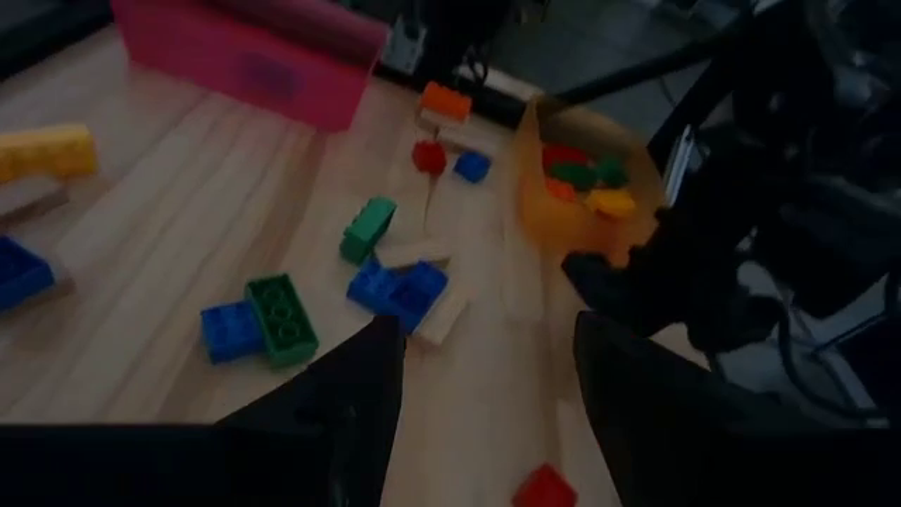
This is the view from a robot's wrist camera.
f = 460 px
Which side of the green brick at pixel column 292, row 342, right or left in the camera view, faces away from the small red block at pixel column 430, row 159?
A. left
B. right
A. left

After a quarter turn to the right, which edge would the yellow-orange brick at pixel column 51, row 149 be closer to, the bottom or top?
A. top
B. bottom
A. top

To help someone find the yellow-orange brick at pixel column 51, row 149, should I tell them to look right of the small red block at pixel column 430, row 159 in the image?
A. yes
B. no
B. no

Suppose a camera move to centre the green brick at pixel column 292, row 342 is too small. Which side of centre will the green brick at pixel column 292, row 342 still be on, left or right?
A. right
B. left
B. left

